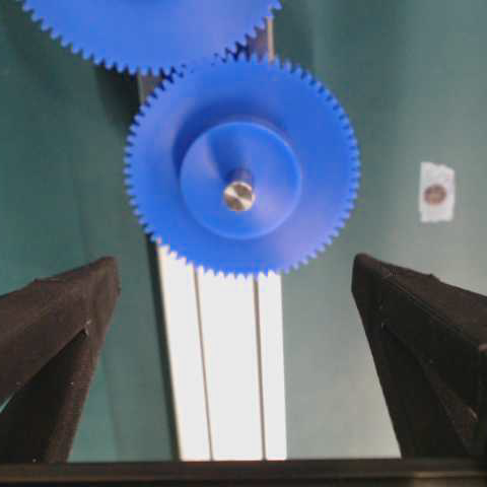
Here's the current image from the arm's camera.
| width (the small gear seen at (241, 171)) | 10 cm. |
